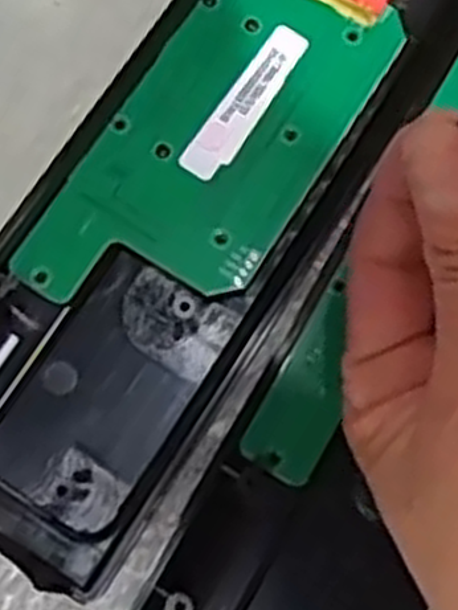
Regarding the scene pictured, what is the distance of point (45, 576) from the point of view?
0.244 metres

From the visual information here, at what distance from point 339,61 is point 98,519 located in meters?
0.134

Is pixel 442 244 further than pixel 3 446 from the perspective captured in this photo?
No

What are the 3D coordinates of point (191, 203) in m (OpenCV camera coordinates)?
(-0.010, -0.027, 0.262)

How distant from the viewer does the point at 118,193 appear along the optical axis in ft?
0.863

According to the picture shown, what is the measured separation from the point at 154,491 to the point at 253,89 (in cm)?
10.7

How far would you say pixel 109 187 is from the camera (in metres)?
0.263

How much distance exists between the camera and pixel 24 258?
0.854 feet

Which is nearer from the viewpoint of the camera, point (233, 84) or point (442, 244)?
point (442, 244)

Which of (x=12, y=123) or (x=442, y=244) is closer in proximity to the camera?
(x=442, y=244)

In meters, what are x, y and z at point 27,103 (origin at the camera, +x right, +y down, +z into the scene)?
(-0.056, -0.056, 0.278)

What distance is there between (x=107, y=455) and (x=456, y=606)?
106 mm

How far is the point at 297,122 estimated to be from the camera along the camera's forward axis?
10.52 inches

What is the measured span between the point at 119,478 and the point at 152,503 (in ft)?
0.034

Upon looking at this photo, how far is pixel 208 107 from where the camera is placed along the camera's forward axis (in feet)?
0.879

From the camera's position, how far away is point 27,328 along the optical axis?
26.5 cm

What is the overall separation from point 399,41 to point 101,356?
0.384 ft

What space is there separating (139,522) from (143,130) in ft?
0.327

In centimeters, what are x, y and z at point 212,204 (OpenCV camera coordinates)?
(-0.4, -2.6, 26.3)

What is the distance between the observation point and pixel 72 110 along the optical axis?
276mm

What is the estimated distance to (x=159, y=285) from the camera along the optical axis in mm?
266
